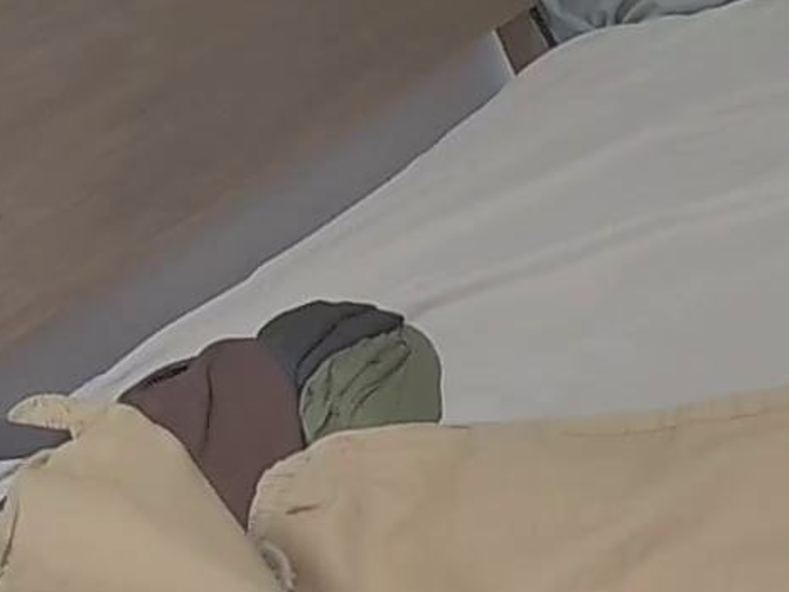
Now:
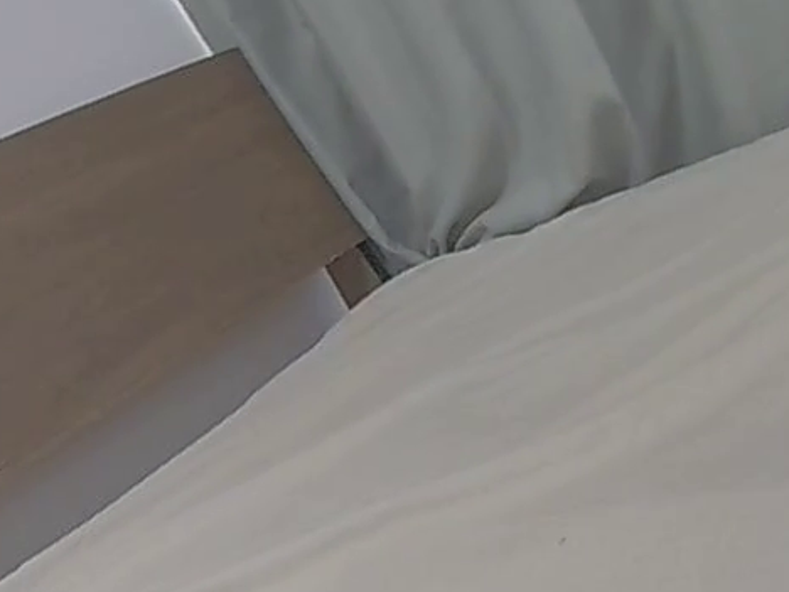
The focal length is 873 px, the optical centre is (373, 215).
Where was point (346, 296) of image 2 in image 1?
[513, 57]
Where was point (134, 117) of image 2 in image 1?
out of view
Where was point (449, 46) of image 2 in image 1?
out of view
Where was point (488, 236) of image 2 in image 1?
[656, 13]
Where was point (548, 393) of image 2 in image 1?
[764, 147]
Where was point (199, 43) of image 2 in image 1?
out of view
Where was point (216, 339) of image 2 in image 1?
[409, 84]
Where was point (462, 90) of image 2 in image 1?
out of view
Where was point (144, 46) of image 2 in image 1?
out of view
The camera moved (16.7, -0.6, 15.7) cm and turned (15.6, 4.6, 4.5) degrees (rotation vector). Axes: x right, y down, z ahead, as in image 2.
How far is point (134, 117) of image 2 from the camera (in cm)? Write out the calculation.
Match in image 1: out of view, so can't triangulate
Depth: about 128.9 cm
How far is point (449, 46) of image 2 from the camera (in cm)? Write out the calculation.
Match in image 1: out of view, so can't triangulate
Depth: about 121.7 cm
